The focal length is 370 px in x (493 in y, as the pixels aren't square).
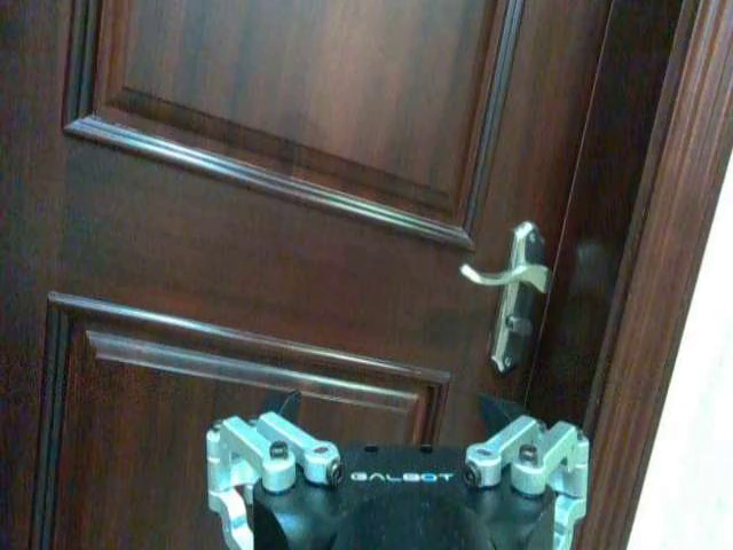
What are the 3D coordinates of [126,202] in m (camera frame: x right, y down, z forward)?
(-0.252, -0.058, 0.382)

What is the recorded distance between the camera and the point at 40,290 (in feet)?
1.238

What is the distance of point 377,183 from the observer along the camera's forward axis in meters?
0.432

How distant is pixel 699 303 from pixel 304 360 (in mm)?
460

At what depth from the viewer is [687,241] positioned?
38.4cm

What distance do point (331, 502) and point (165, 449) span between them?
1.259 ft

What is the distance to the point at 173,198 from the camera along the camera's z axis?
39.0cm

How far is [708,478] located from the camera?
0.462 metres

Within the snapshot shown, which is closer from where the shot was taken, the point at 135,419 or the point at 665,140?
the point at 665,140

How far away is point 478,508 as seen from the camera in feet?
0.394

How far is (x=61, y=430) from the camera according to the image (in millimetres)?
401

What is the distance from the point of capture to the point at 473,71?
0.438 metres

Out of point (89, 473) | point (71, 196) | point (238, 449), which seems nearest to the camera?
point (238, 449)

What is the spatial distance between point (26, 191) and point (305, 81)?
0.934 feet

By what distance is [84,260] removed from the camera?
38.1 centimetres

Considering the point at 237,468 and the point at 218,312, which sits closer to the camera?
the point at 237,468

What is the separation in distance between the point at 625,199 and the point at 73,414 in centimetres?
62.3

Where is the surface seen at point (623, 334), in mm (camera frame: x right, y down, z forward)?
(266, 45, 394)

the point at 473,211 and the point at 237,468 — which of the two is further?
the point at 473,211

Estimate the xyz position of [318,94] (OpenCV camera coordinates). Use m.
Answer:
(-0.058, -0.150, 0.408)

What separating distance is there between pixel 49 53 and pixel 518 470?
1.542 feet

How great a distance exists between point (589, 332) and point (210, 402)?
1.439 ft

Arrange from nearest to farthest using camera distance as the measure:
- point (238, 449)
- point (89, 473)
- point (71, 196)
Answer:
point (238, 449), point (71, 196), point (89, 473)
